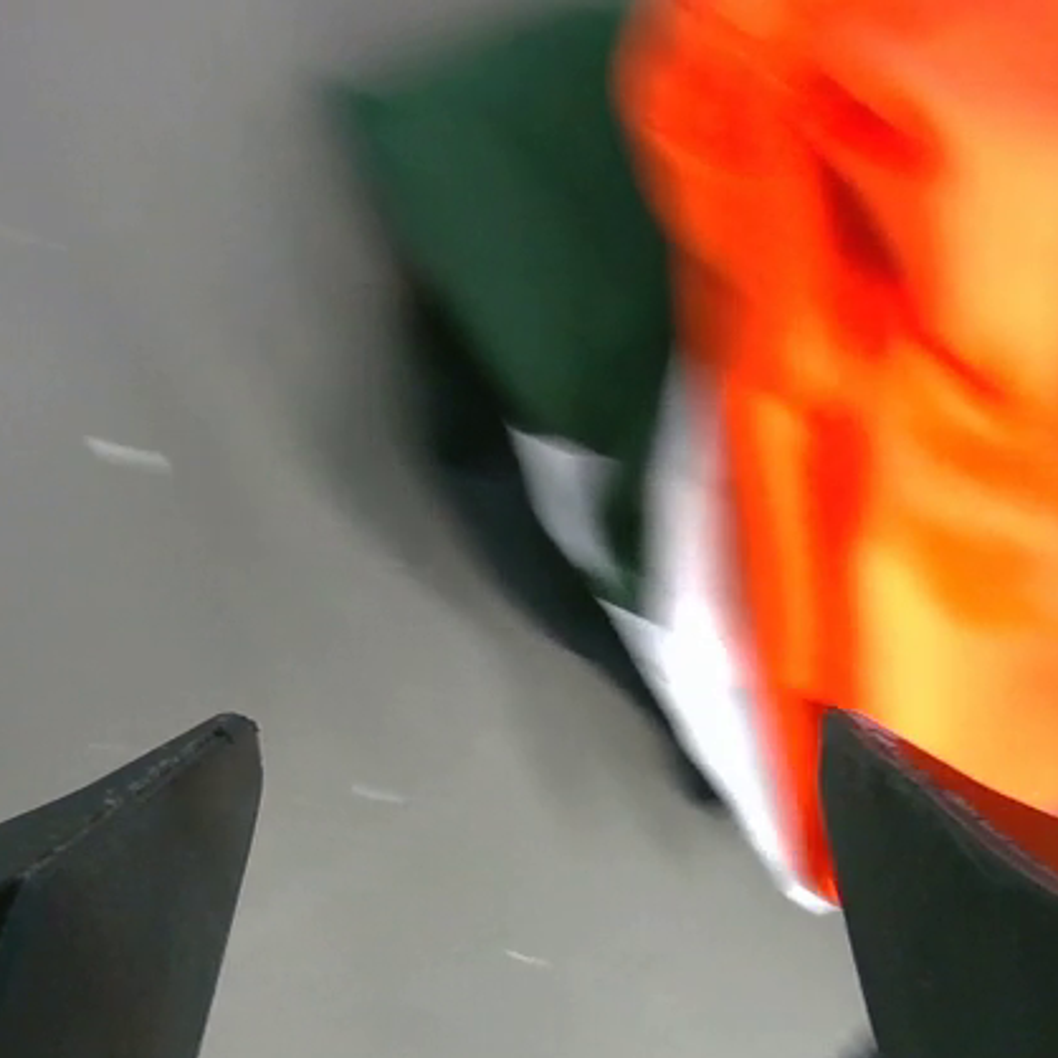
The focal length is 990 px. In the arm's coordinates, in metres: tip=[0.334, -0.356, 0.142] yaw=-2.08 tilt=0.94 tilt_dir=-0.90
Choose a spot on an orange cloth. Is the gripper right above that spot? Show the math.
Orange cloth: at (1001, 239)
Going straight down, the gripper lands at: (322, 674)
Offset right in the picture ≈ 0.097 m
Offset up in the picture ≈ 0.086 m
Picture right, in the arm's axes = (cos(yaw), sin(yaw)) = (cos(-2.08), sin(-2.08)) = (-0.487, -0.873)
Picture up, in the arm's axes = (-sin(yaw), cos(yaw)) = (0.873, -0.487)
Move = offset right * picture right + offset up * picture up = 0.097 * (-0.487, -0.873) + 0.086 * (0.873, -0.487) = (0.028, -0.127) m
Goal = tip + move = (0.334, -0.356) + (0.028, -0.127) = (0.362, -0.483) m
Distance to move = sqrt(0.028^2 + (-0.127)^2) = 0.130 m
Lined up (within 0.02 m)? 0.130 >= 0.02, so no
